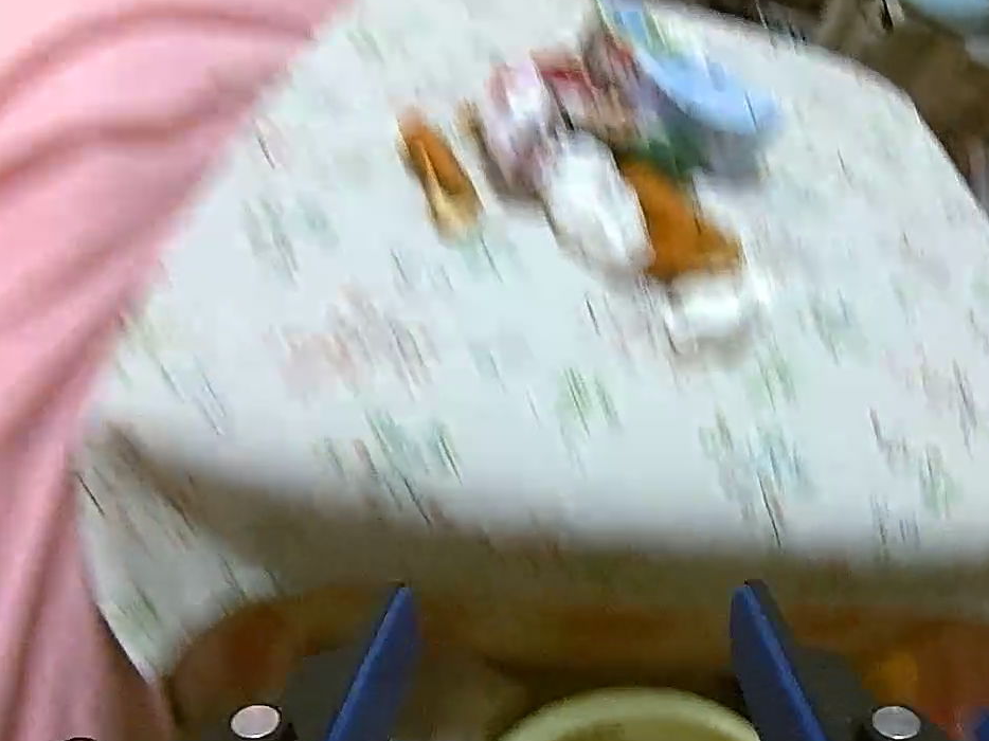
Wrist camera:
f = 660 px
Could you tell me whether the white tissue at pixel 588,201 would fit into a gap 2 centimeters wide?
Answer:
no
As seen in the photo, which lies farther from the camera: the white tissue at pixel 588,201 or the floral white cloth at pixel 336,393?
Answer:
white tissue
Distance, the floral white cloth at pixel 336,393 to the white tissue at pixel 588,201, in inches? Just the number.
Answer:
5.5
